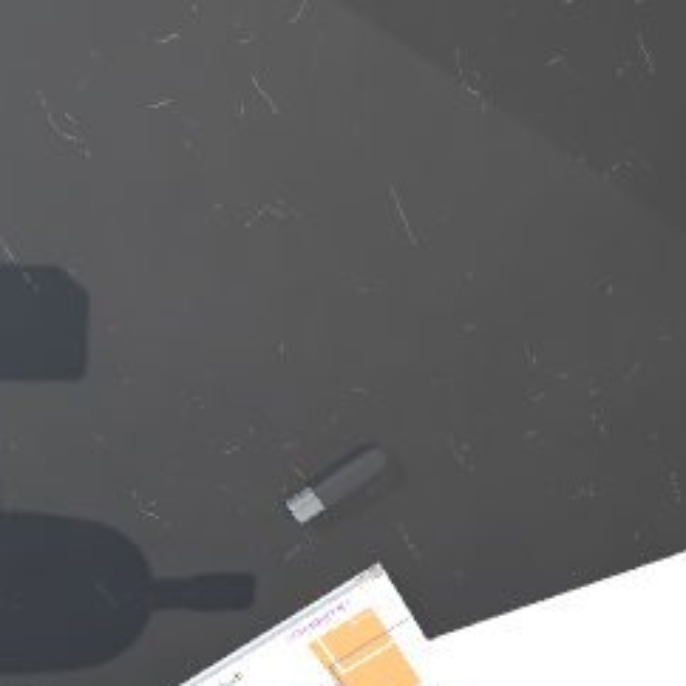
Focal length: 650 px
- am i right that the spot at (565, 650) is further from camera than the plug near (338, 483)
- yes
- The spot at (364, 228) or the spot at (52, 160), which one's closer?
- the spot at (52, 160)
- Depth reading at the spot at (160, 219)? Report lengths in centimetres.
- about 27.9 cm
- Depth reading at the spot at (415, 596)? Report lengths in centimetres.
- about 35.2 cm
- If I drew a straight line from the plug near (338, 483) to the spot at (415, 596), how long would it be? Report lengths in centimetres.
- about 9.6 cm
